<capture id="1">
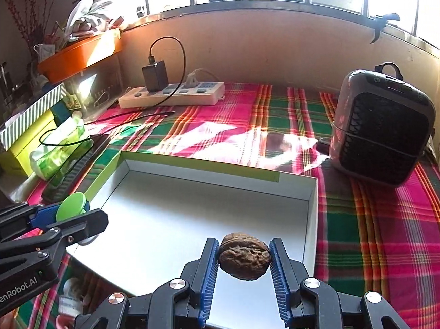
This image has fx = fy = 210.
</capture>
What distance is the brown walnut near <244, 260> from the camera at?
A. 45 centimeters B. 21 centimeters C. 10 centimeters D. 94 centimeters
C
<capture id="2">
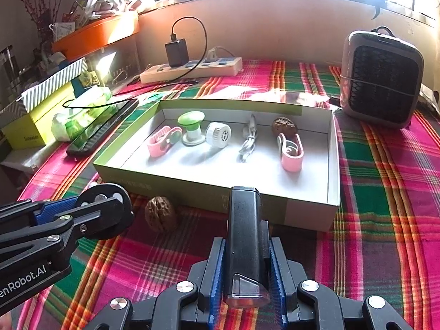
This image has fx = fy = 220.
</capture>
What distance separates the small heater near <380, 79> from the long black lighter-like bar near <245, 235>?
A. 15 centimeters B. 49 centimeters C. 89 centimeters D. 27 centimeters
D
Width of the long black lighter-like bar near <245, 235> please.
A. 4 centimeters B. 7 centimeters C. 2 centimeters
C
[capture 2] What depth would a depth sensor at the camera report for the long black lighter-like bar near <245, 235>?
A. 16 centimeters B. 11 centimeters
B
